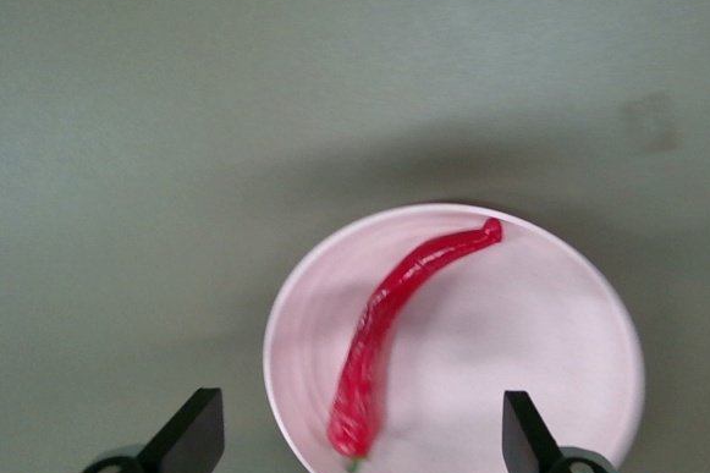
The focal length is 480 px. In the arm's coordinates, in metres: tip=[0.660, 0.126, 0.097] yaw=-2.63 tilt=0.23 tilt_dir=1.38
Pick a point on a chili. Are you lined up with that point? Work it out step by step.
Chili: at (372, 329)
Spot straight below the gripper: (399, 297)
Offset right in the image ≈ -0.014 m
Offset up in the image ≈ -0.017 m
Image right, in the arm's axes = (cos(yaw), sin(yaw)) = (cos(-2.63), sin(-2.63)) = (-0.872, -0.490)
Image up, in the arm's axes = (-sin(yaw), cos(yaw)) = (0.490, -0.872)
Move = offset right × image right + offset up × image up = -0.014 × (-0.872, -0.490) + (-0.017) × (0.490, -0.872) = (0.004, 0.022) m
Target = tip + move = (0.660, 0.126) + (0.004, 0.022) = (0.664, 0.148) m
Length of the move = √(0.004² + 0.022²) = 0.022 m
Lined up (within 0.02 m)? 0.022 ≥ 0.02, so no
